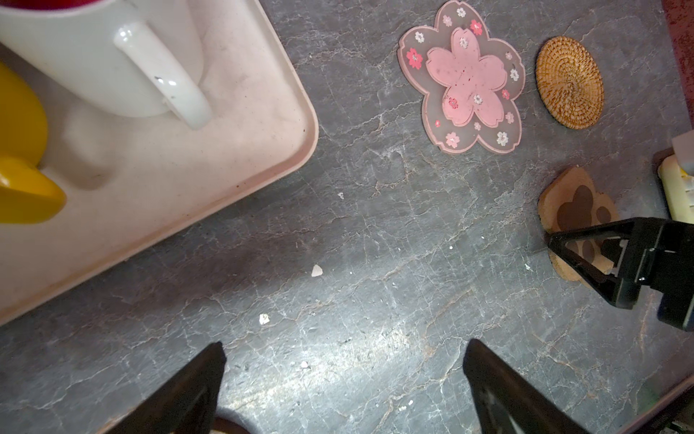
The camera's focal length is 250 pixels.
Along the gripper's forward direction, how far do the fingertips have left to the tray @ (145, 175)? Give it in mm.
94

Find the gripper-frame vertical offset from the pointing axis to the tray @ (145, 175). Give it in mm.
up by 38

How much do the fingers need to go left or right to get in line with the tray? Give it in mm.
left by 128

